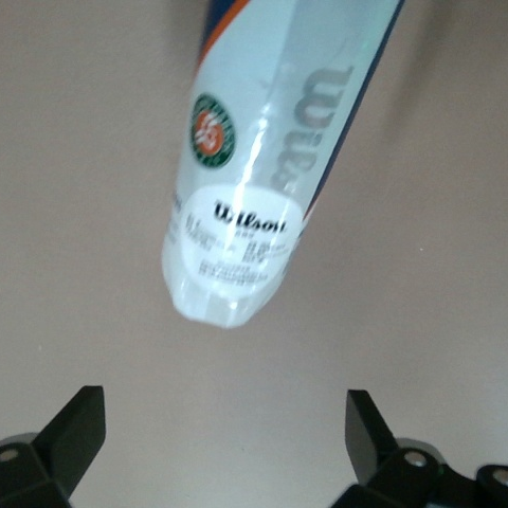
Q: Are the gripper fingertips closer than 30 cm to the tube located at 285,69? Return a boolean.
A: true
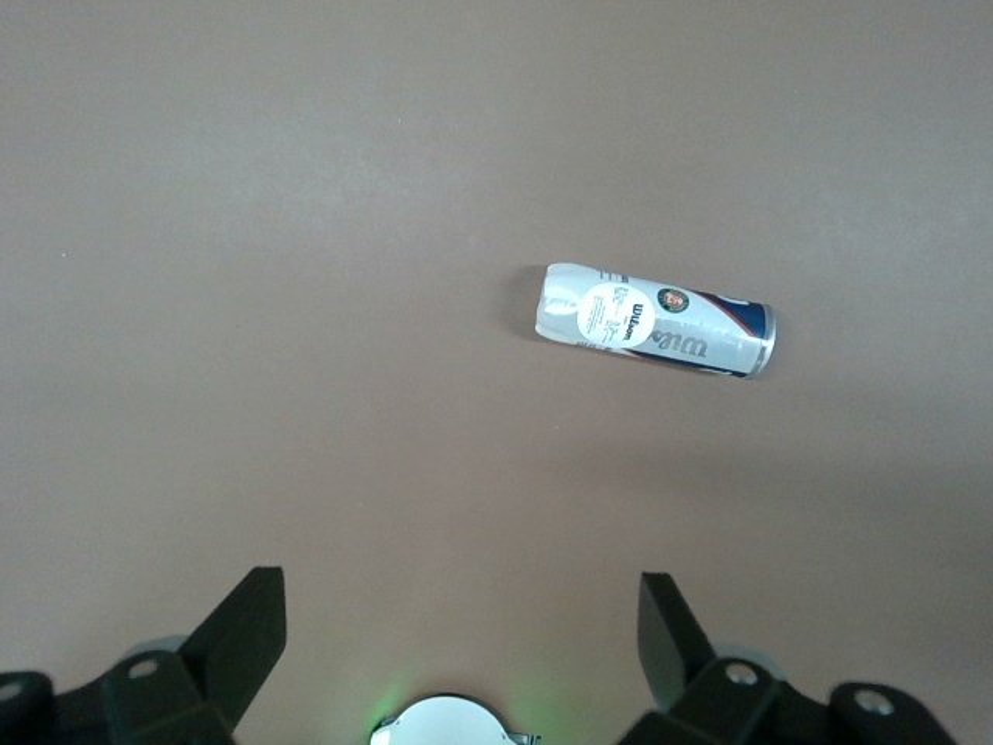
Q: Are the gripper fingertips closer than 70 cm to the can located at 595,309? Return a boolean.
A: true
